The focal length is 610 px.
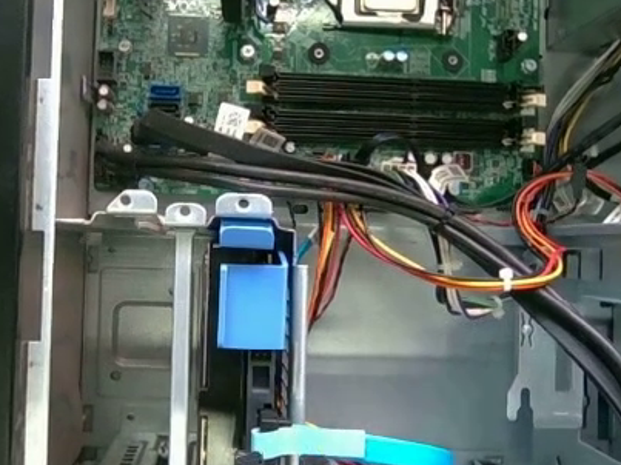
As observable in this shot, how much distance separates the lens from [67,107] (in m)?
0.257

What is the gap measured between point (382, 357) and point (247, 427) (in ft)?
0.577

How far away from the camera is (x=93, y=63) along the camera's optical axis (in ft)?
1.038

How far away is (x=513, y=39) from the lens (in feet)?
1.131

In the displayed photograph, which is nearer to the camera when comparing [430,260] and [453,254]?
[453,254]

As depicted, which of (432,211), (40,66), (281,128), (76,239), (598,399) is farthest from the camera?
(598,399)

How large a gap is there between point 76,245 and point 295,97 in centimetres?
13.9

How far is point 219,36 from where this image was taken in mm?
328

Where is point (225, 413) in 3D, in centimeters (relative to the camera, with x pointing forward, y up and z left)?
(19.0, -5.7, 2.7)

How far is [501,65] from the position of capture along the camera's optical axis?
13.87 inches

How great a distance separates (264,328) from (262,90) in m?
0.165

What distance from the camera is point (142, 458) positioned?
0.957 feet

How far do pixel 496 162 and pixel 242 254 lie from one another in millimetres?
208

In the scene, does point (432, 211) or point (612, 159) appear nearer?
point (432, 211)

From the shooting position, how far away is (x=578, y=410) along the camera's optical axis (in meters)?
0.306

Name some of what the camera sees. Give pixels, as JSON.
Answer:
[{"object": "blue data cable", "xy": [350, 445]}]

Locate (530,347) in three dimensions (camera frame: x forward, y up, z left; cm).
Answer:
(30.5, -5.5, -10.6)

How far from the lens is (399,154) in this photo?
333 mm
